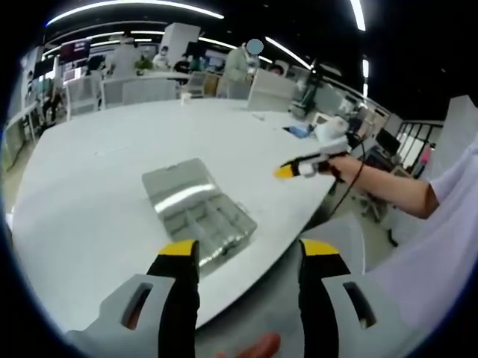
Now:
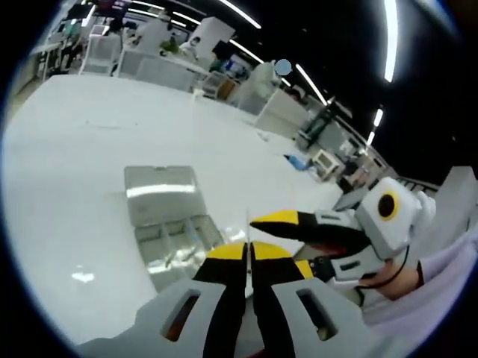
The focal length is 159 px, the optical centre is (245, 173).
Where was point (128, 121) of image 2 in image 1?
[131, 141]
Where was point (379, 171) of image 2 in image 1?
[383, 120]
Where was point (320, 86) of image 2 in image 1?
[301, 54]
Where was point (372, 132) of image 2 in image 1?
[365, 84]
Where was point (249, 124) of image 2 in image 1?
[241, 109]
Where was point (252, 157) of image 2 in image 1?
[253, 137]
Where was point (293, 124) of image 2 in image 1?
[285, 98]
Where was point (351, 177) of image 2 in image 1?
[358, 132]
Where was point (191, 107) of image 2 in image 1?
[183, 111]
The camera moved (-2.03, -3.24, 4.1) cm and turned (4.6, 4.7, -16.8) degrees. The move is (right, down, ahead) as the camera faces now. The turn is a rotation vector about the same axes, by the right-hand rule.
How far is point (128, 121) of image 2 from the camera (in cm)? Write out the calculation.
Same point in image 1: (131, 141)
Lens distortion: too large to triangulate
Estimated depth ≈ 43.8 cm
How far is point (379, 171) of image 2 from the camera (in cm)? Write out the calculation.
Same point in image 1: (383, 120)
Lens distortion: too large to triangulate
Estimated depth ≈ 399.5 cm
